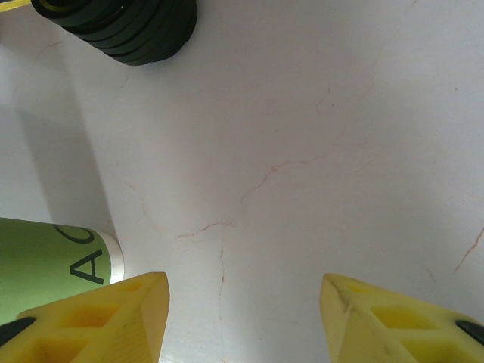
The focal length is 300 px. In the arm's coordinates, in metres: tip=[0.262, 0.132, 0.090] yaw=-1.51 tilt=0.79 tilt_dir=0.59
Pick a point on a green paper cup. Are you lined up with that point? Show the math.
Green paper cup: pixel (51, 262)
Going straight down, the gripper lands at: (307, 267)
Gap right in the image ≈ -0.134 m
Gap up in the image ≈ 0.000 m
Image right, in the arm's axes = (cos(yaw), sin(yaw)) = (cos(-1.51), sin(-1.51)) = (0.061, -0.998)
Image up, in the arm's axes = (-sin(yaw), cos(yaw)) = (0.998, 0.061)
Move = gap right × image right + gap up × image up = -0.134 × (0.061, -0.998) + 0.000 × (0.998, 0.061) = (-0.008, 0.134) m
Goal = tip + move = (0.262, 0.132) + (-0.008, 0.134) = (0.254, 0.266) m
Distance to move = √((-0.008)² + 0.134²) = 0.134 m
Lined up (within 0.02 m)? 0.134 ≥ 0.02, so no
